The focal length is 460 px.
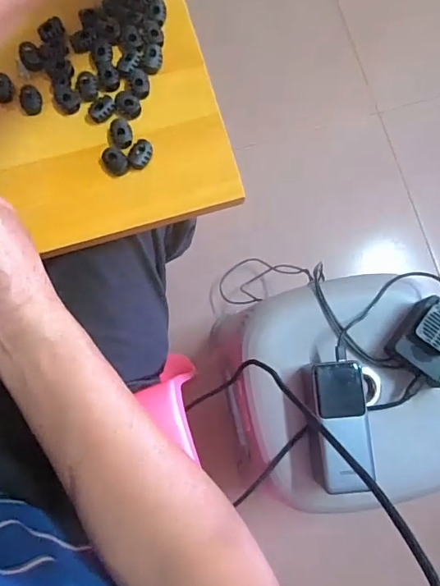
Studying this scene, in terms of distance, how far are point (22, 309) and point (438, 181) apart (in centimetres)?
108.7

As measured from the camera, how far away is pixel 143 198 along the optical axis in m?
0.365

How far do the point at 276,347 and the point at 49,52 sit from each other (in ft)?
1.213

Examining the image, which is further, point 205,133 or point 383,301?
point 383,301

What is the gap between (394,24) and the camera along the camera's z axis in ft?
3.998

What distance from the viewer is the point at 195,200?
363 mm

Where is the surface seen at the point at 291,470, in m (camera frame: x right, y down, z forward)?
(0.080, 0.198, 0.513)

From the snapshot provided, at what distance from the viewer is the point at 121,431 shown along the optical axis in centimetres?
27.4

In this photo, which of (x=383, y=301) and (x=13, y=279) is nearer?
(x=13, y=279)

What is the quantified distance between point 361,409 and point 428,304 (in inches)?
5.46

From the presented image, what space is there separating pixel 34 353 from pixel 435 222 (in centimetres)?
106.8

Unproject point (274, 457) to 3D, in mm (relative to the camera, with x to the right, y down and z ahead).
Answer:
(61, 184, 516)

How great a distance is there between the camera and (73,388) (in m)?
0.268

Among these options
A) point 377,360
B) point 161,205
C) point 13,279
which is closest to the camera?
point 13,279

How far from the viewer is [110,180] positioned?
365mm

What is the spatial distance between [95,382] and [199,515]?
100 millimetres

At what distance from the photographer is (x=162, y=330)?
438 millimetres

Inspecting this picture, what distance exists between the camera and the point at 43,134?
0.371m

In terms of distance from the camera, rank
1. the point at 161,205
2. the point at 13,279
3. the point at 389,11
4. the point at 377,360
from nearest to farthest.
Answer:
the point at 13,279, the point at 161,205, the point at 377,360, the point at 389,11

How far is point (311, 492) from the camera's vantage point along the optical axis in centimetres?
50.2

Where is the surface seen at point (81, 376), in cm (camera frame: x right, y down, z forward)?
(-8.1, 4.9, 27.1)

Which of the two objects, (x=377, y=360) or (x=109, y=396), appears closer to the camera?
(x=109, y=396)

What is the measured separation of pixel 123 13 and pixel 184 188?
158mm
